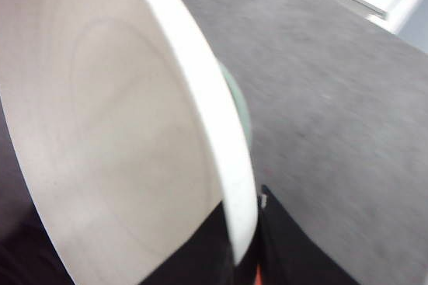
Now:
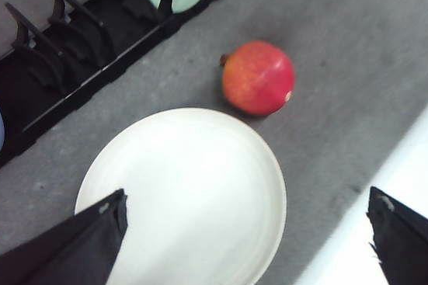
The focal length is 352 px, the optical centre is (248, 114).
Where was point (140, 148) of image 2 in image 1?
out of view
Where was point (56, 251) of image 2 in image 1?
on the gripper
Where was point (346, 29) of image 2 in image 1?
[342, 215]
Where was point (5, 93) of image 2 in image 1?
out of view
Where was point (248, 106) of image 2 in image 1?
out of view
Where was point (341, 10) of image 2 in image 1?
[334, 192]
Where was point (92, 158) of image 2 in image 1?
out of view
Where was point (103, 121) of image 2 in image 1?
out of view
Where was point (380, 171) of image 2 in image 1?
out of view
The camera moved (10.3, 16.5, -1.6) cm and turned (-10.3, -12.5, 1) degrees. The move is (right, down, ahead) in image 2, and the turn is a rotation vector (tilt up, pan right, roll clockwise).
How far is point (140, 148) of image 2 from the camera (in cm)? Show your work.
Same point in image 1: out of view, so can't triangulate
Estimated depth ≈ 38.8 cm
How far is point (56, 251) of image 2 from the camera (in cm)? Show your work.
Same point in image 1: it moves with the camera, so can't triangulate
Estimated depth ≈ 8.4 cm
